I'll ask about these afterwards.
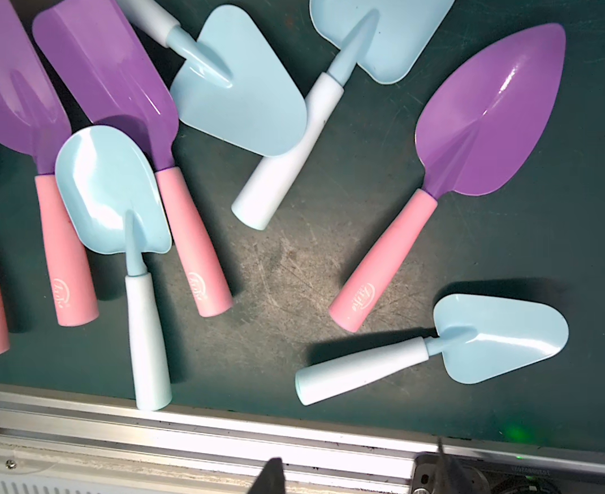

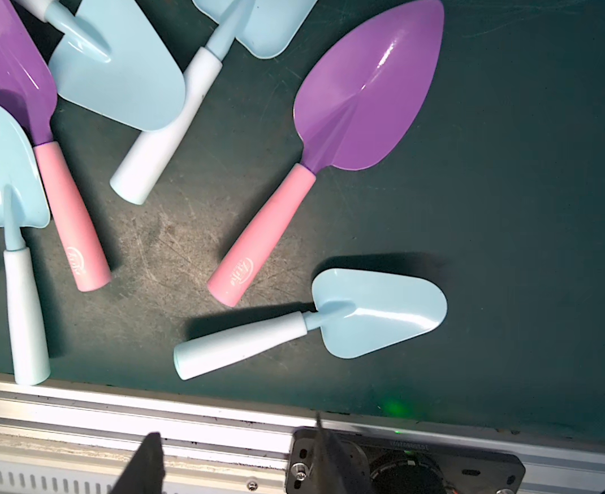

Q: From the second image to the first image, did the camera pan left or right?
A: Left.
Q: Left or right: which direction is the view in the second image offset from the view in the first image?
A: Right.
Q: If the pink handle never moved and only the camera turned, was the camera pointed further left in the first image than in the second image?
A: Yes.
